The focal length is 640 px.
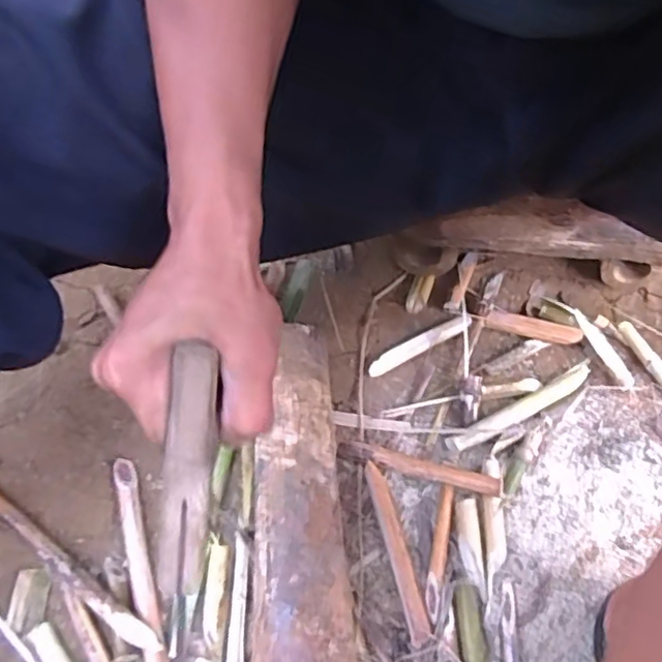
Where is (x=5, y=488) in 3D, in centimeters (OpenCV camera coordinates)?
(-24.8, 12.4, 53.4)

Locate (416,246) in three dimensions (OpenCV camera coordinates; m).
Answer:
(0.084, -0.079, 0.599)

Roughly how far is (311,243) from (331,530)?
208mm

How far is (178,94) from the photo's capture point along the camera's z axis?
0.337 m

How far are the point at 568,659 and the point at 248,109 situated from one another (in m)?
0.405

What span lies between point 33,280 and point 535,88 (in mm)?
330

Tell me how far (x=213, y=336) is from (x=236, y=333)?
11mm

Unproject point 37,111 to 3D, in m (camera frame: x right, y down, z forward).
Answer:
(-0.154, -0.118, 0.373)

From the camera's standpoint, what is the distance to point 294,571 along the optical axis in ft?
1.346

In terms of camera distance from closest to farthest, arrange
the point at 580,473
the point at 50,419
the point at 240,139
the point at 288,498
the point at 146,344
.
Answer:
the point at 146,344
the point at 240,139
the point at 288,498
the point at 580,473
the point at 50,419

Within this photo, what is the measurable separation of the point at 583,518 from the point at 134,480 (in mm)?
348

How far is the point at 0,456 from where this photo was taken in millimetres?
549

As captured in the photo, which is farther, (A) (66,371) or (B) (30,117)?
(A) (66,371)

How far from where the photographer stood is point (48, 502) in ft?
1.727

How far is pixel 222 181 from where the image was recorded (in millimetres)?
327

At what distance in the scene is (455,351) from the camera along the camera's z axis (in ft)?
1.883

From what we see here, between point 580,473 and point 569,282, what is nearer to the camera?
point 580,473

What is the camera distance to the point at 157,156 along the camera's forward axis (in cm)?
39.6

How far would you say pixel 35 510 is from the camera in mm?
523

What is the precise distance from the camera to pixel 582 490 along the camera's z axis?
478 millimetres

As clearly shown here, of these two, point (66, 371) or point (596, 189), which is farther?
point (66, 371)

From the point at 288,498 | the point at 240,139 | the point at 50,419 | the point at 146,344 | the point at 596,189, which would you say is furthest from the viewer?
the point at 50,419

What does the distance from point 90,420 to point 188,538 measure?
0.300 m
